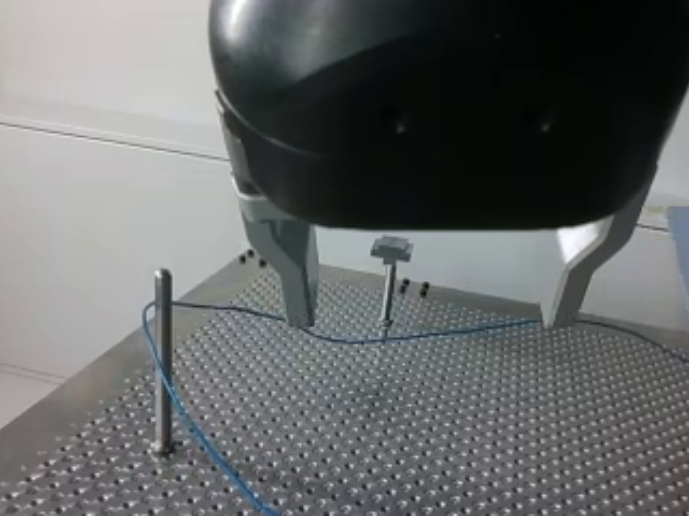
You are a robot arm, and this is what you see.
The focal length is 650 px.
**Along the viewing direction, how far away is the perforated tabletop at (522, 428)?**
About 61.7 cm

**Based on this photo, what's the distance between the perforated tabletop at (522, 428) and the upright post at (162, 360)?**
About 33.9 cm

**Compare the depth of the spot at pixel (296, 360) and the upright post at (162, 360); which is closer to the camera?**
The upright post at (162, 360)

